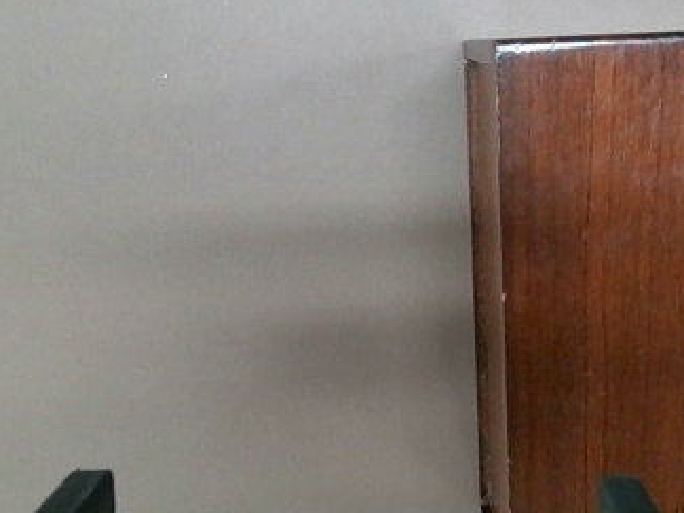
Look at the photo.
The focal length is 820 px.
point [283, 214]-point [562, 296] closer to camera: Point [562, 296]
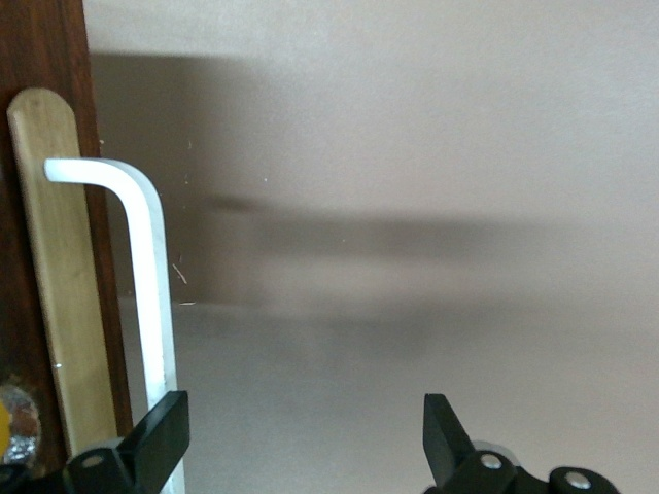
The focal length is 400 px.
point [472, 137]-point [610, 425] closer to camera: Point [472, 137]
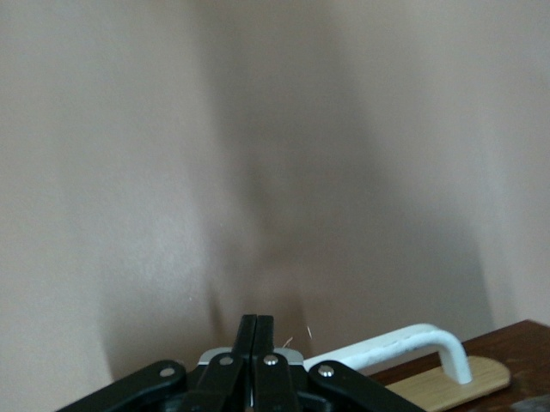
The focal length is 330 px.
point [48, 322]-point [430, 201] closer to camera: Point [48, 322]
